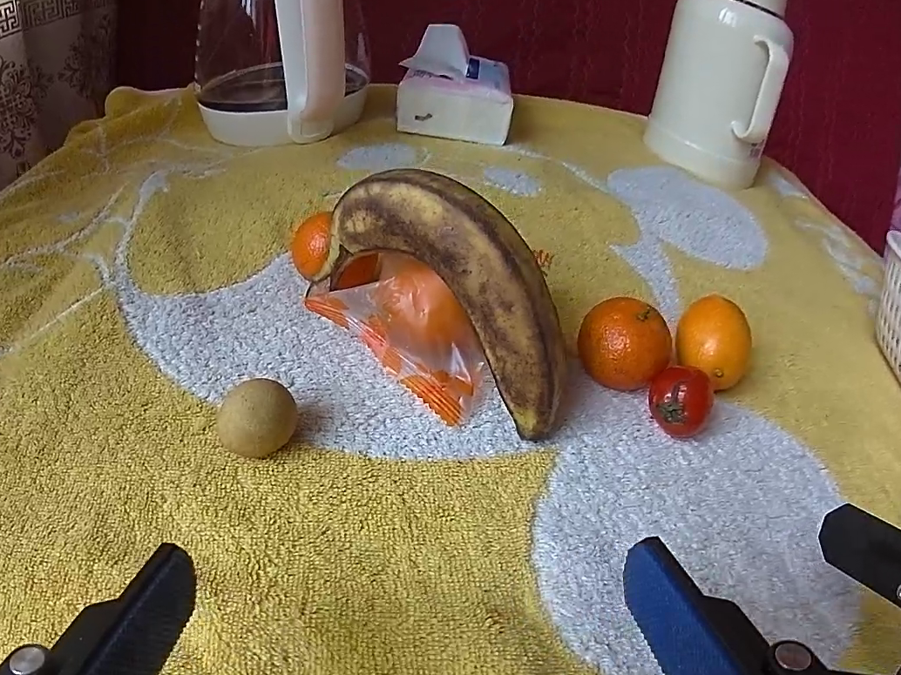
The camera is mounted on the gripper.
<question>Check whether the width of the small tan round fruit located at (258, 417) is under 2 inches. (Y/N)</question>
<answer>Y</answer>
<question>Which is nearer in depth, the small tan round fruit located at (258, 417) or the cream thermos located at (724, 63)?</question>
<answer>small tan round fruit</answer>
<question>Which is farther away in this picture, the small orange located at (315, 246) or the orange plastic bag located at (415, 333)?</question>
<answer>small orange</answer>
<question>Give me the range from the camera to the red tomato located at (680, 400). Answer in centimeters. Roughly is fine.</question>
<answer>19</answer>
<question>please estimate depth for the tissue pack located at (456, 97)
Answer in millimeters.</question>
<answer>382</answer>
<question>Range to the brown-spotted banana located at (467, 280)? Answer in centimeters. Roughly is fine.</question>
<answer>17</answer>
